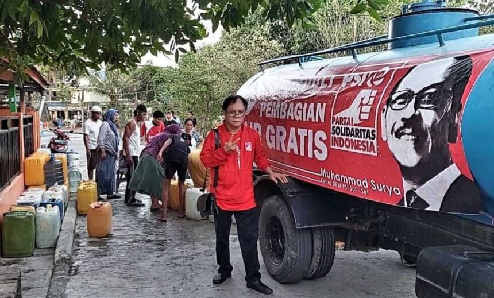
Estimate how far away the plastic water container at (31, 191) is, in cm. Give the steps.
Endpoints: (21, 195), (45, 189)
Physical size ≈ 39.2 cm
Size in the image = √((45 - 21)² + (195 - 189)²) = 25 px
Focal length ≈ 490 px
Distance = focal length × physical size / size in the image = 490 × 39.2 / 25 = 768.3 cm
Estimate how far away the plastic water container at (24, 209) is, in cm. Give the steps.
Endpoints: (10, 207), (35, 210)
Physical size ≈ 32.9 cm
Size in the image = √((35 - 10)² + (210 - 207)²) = 25 px
Distance = focal length × physical size / size in the image = 490 × 32.9 / 25 = 644.8 cm
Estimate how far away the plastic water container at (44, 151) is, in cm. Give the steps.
Endpoints: (37, 149), (51, 153)
Physical size ≈ 33.1 cm
Size in the image = √((51 - 37)² + (153 - 149)²) = 15 px
Distance = focal length × physical size / size in the image = 490 × 33.1 / 15 = 1081.3 cm
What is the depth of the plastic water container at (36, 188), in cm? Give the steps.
Endpoints: (25, 190), (46, 187)
Physical size ≈ 36.5 cm
Size in the image = √((46 - 25)² + (190 - 187)²) = 21 px
Distance = focal length × physical size / size in the image = 490 × 36.5 / 21 = 851.7 cm
